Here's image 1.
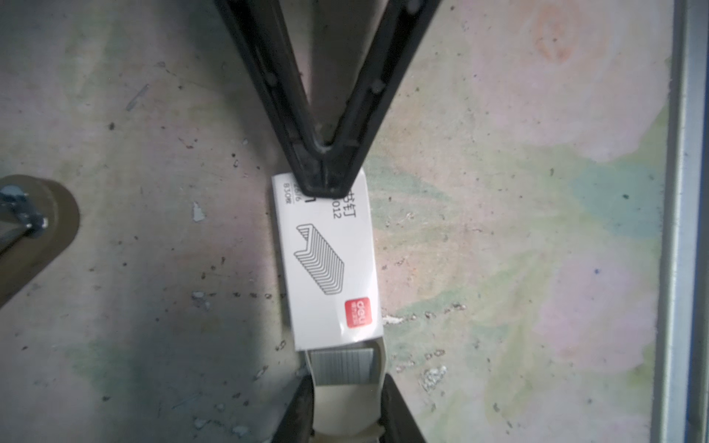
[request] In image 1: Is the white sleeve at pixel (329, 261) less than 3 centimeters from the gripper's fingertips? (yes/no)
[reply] no
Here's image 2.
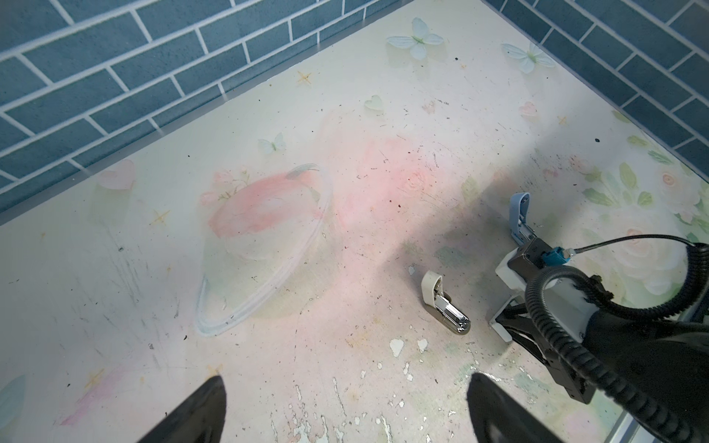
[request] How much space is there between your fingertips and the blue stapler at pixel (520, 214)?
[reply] The distance separating the blue stapler at pixel (520, 214) from the fingertips is 37.3 centimeters.
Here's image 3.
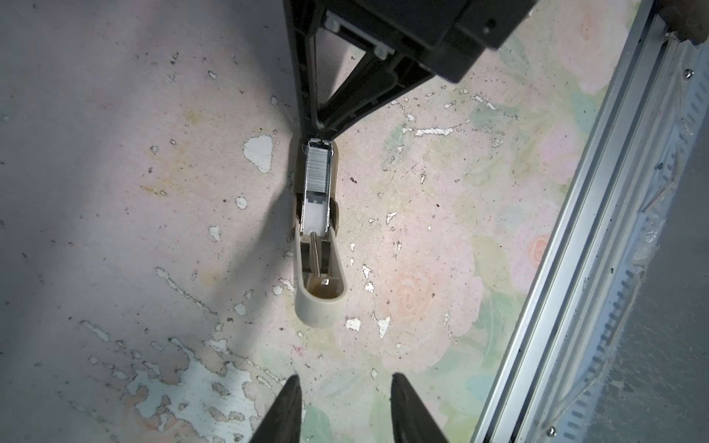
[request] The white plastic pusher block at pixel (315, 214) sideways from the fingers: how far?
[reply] To line the gripper up with the white plastic pusher block at pixel (315, 214), it needs to move 1.7 centimeters left.
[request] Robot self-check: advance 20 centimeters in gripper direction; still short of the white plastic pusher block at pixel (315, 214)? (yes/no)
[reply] no
